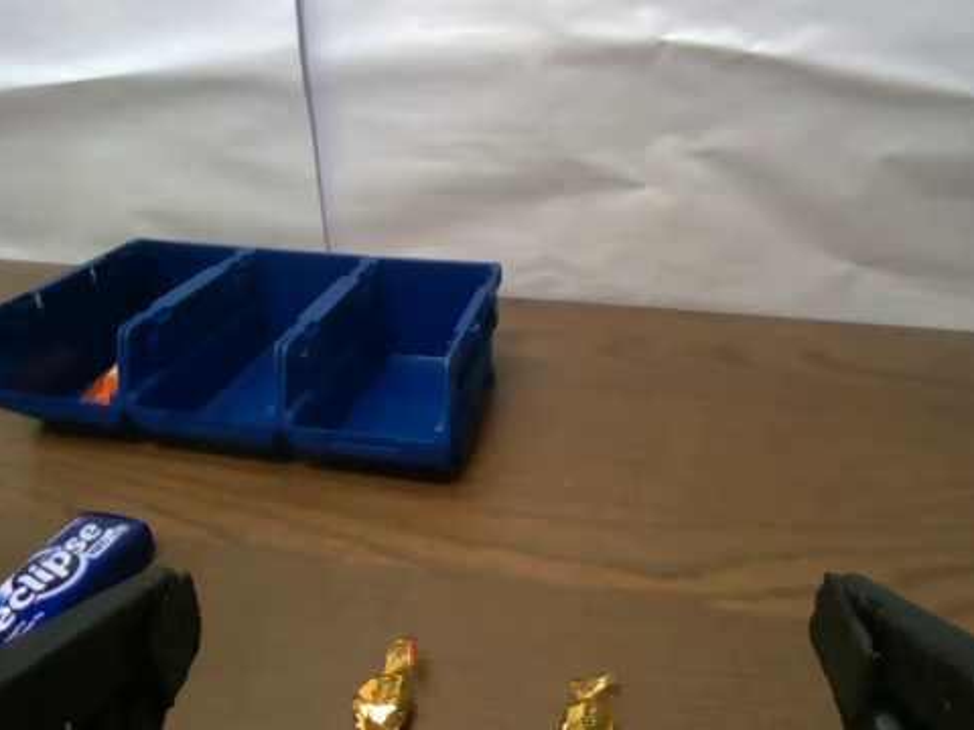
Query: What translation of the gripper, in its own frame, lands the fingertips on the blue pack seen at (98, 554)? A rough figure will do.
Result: 19 cm left, 14 cm down, 15 cm forward.
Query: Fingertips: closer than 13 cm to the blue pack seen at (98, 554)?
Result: No.
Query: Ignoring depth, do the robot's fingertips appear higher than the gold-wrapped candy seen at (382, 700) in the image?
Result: Yes.
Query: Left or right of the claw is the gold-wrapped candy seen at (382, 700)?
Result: Left.
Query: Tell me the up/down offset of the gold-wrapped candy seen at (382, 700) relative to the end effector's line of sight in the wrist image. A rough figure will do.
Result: 16 cm down.
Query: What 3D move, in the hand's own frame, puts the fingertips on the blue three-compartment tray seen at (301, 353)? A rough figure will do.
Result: 12 cm left, 10 cm down, 26 cm forward.
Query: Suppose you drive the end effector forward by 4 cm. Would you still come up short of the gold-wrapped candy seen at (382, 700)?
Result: Yes.
